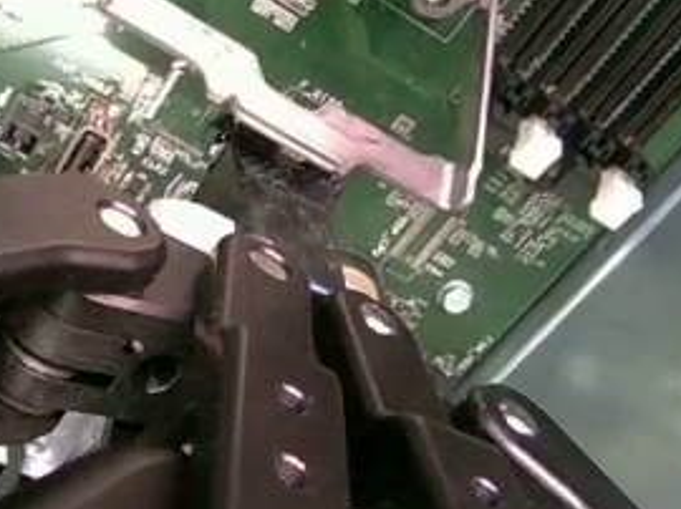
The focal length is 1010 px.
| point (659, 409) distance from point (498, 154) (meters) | 0.059 |
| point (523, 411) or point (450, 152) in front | point (523, 411) |
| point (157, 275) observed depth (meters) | 0.122 |
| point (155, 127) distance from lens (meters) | 0.204 |
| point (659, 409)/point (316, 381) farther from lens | point (659, 409) |
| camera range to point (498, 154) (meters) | 0.215 |
